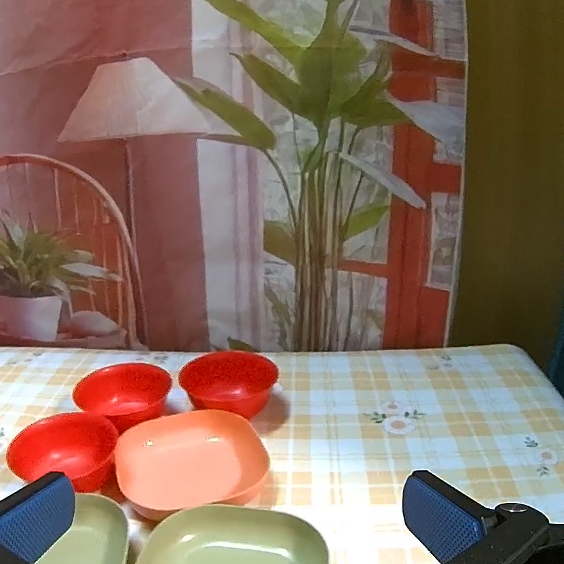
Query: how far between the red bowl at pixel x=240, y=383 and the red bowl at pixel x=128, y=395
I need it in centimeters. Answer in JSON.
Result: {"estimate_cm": 14.3}
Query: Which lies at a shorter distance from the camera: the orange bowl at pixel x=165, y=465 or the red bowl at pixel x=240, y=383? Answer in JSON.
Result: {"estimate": "orange bowl"}
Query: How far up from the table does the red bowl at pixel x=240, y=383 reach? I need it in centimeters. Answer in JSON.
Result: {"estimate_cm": 4.9}
